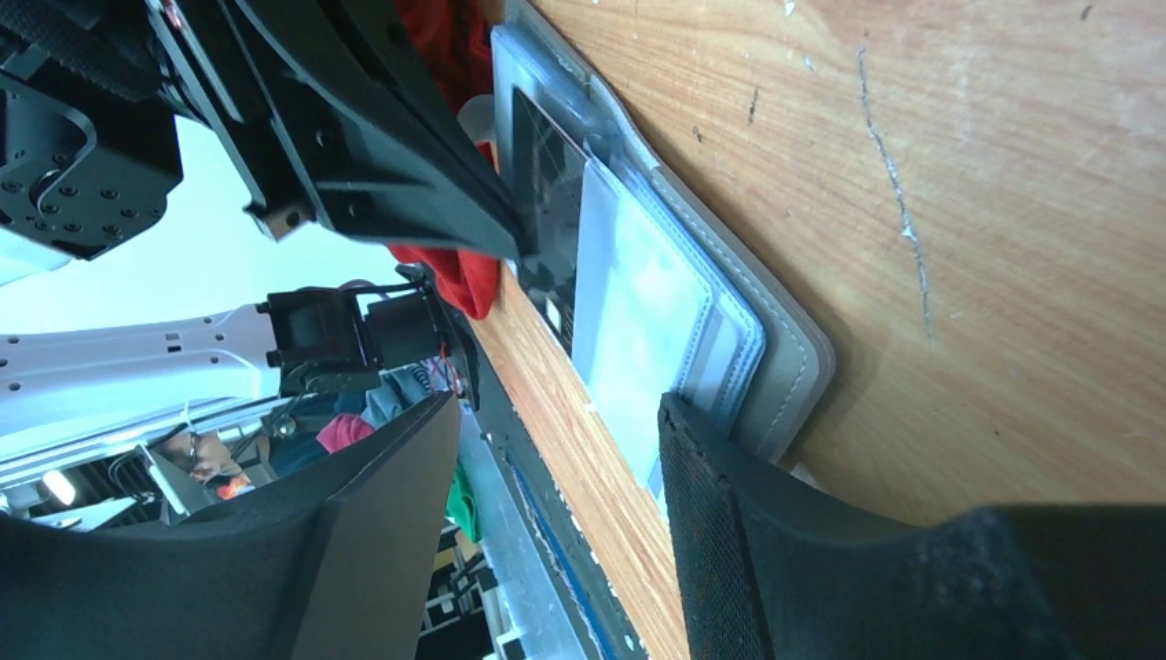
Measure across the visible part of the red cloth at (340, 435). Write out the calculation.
True span ≈ 6.9 cm
Edges: (326, 448), (360, 419)
Span in the image = sqrt((360 - 326)^2 + (448 - 419)^2) = 45 px
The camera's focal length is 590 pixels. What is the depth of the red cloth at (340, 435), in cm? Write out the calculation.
Distance from the camera = focal length * true span / span in the image = 590 * 6.9 / 45 = 90.5 cm
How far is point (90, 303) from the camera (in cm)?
68.8
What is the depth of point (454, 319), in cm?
49.3
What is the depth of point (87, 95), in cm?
23.8
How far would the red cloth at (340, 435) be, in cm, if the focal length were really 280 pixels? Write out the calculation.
Distance from the camera = focal length * true span / span in the image = 280 * 6.9 / 45 = 42.9 cm
